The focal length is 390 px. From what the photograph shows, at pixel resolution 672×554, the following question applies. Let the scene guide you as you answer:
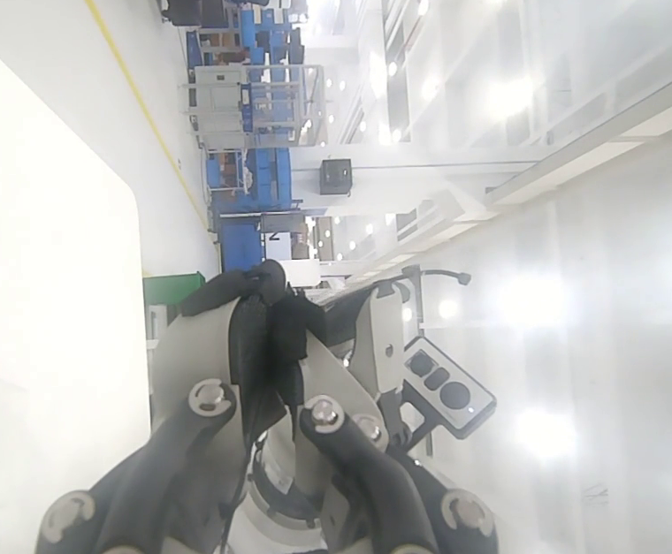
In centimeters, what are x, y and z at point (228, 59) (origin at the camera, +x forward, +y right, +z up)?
(478.0, -133.2, 254.1)

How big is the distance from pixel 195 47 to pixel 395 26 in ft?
9.348

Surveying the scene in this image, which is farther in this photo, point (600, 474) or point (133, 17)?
point (600, 474)

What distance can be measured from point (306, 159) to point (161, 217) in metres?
2.641

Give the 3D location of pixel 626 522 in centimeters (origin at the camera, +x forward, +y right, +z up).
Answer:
(404.7, 271.0, -238.0)

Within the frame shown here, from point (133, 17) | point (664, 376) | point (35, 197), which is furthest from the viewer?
point (664, 376)

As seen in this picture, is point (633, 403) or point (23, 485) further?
point (633, 403)

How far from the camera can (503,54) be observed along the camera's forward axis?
16.746 ft

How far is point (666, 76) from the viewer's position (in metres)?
3.962

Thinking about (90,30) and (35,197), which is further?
(90,30)

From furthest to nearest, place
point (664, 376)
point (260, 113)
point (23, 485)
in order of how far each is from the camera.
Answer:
1. point (260, 113)
2. point (664, 376)
3. point (23, 485)

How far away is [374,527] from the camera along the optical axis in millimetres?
69

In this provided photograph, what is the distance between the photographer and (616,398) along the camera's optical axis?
423.4cm

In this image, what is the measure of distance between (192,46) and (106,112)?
2.868 metres

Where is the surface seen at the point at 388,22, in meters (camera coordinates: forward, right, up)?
(6.008, 0.625, 3.475)

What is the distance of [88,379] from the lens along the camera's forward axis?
1.610 ft

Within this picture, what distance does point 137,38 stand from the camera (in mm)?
2895

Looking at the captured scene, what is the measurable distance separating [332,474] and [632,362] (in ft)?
16.330

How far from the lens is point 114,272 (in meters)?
0.613

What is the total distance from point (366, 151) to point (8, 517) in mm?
5493

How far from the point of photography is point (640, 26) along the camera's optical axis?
4107 mm

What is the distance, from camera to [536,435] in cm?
477.6

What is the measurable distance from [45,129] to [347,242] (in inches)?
252.39
